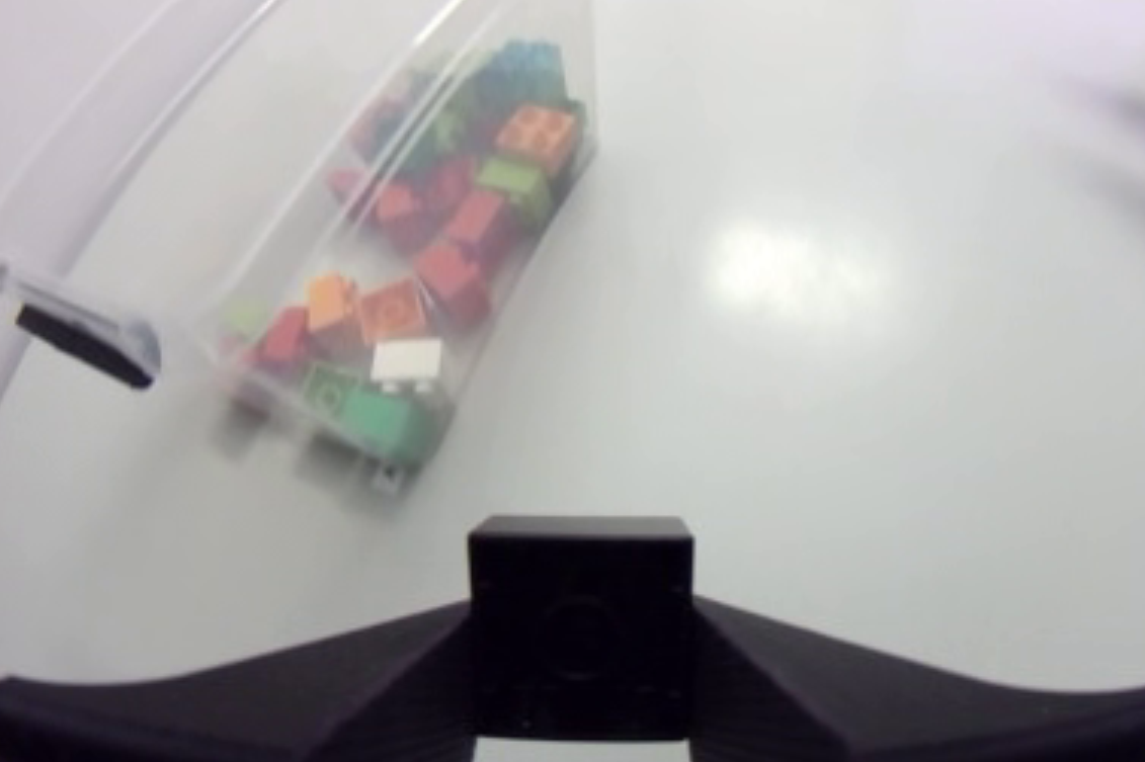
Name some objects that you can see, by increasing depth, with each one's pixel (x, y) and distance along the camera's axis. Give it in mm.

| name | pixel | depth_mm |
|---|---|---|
| green toy block | [244, 320] | 158 |
| red toy block | [344, 183] | 176 |
| red toy block | [372, 132] | 177 |
| red toy block | [283, 347] | 186 |
| orange toy block | [329, 308] | 197 |
| red toy block | [402, 217] | 217 |
| green toy block | [441, 135] | 218 |
| green toy block | [329, 390] | 221 |
| red toy block | [444, 189] | 237 |
| red toy block | [393, 311] | 237 |
| white toy block | [399, 365] | 261 |
| red toy block | [447, 274] | 267 |
| red toy block | [484, 226] | 284 |
| green toy block | [399, 432] | 285 |
| orange toy block | [545, 138] | 308 |
| green toy block | [523, 186] | 308 |

